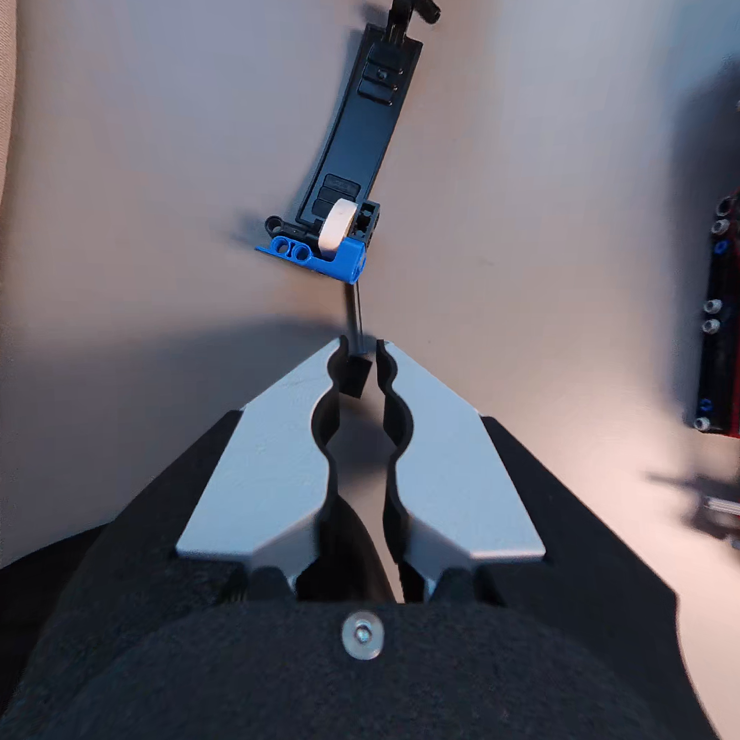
What's the length of the vector from the thin grey axle at (353, 308) to the spot at (154, 229)?
=> It comes to 3.6 in.
Estimate depth: the thin grey axle at (353, 308).
=> It's 6.2 in away.
From this vantage point, how far off is the spot at (304, 439)?
=> That's 3.4 in.
Can you tell how far the spot at (664, 567) is from the camera?
=> That's 6.2 in.
Let me know the depth of the spot at (154, 229).
=> The camera is 6.2 in from the spot at (154, 229).
Range to the spot at (632, 445)?
=> 6.2 in, roughly.
Find the real distance, not the image one, between the spot at (445, 199) and the spot at (486, 18).
=> Estimated: 3.0 in.
